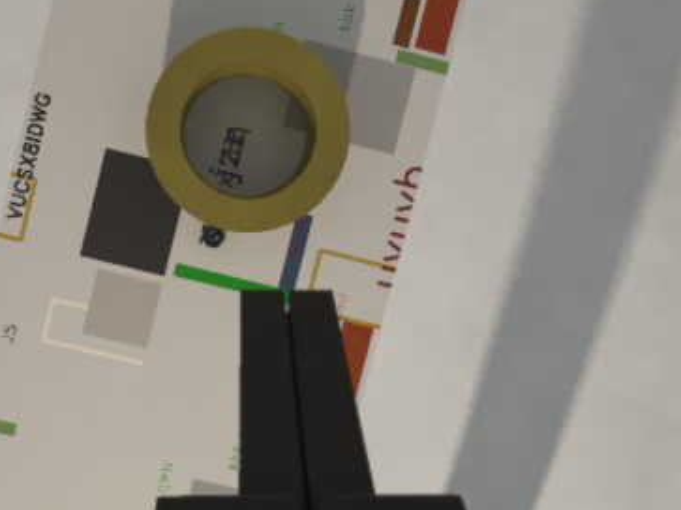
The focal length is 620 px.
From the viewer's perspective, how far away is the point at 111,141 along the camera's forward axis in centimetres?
36.6

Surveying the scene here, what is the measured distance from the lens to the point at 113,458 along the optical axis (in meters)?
0.391

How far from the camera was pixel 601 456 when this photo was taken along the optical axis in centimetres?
45.2

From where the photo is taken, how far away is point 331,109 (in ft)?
1.120

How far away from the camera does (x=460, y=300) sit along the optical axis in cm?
42.1

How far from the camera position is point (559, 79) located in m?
0.415

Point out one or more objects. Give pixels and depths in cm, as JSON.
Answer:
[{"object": "nut", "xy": [209, 242], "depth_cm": 37.8}]

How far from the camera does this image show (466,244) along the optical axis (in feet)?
1.367

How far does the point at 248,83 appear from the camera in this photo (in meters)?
0.377

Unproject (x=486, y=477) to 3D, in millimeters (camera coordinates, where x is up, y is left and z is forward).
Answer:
(-143, -92, 439)
